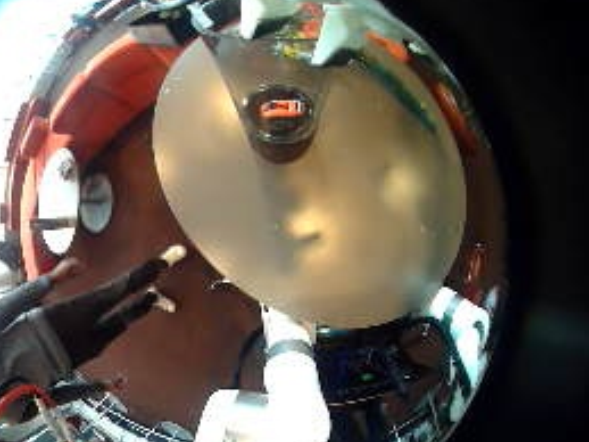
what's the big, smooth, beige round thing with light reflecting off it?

it's a round tabletop.

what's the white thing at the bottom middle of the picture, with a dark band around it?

it looks like part of a white robot arm.

Please report the distance between the lens and point (198, 399). In millimetres, please.

Looks like 966 mm.

How far is point (55, 208) from me, looking through this camera (millimetres)?

It's roughly 391 mm from the lens.

For this image, determine the depth of the spot at (283, 119). In millimetres, please.

184 mm, roughly.

How far away from the viewer does the table at (333, 210) sit (millimetres)?

Depth: 342 mm.

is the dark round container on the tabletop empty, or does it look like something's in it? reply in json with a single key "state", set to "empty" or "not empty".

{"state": "not empty"}

